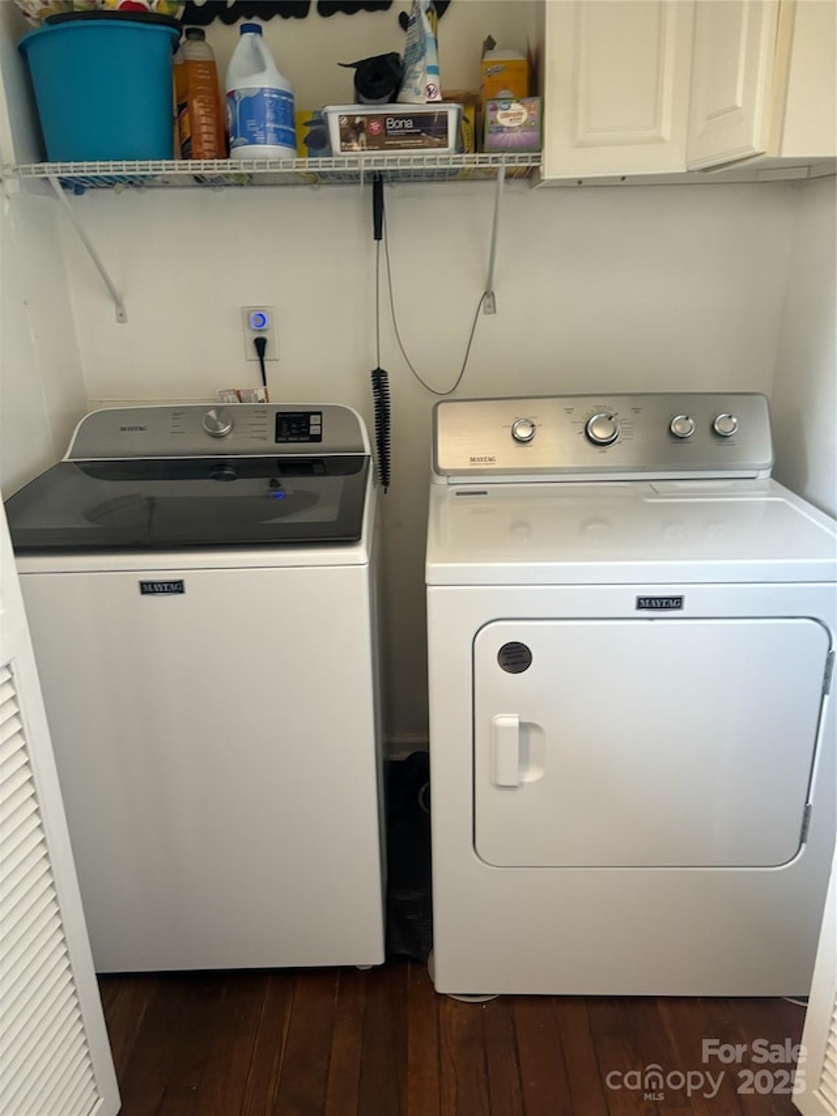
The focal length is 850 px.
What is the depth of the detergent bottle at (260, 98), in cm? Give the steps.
Endpoints: (254, 22), (261, 159)
Actual size ~ 27.1 cm
Size in the image = sqrt((261 - 254)**2 + (159 - 22)**2) = 137 px
Distance from the camera = focal length * actual size / size in the image = 850 * 27.1 / 137 = 168.1 cm
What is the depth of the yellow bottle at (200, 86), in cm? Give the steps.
Endpoints: (193, 28), (202, 160)
Actual size ~ 27.4 cm
Size in the image = sqrt((202 - 193)**2 + (160 - 28)**2) = 132 px
Distance from the camera = focal length * actual size / size in the image = 850 * 27.4 / 132 = 176.4 cm
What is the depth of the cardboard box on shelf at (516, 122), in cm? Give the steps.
Endpoints: (483, 126), (541, 126)
Actual size ~ 11.6 cm
Size in the image = 541 - 483 = 58 px
Distance from the camera = focal length * actual size / size in the image = 850 * 11.6 / 58 = 170.0 cm
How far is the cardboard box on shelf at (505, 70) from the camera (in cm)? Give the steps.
Endpoints: (488, 36), (488, 101)
Actual size ~ 13.4 cm
Size in the image = 101 - 36 = 65 px
Distance from the camera = focal length * actual size / size in the image = 850 * 13.4 / 65 = 175.2 cm
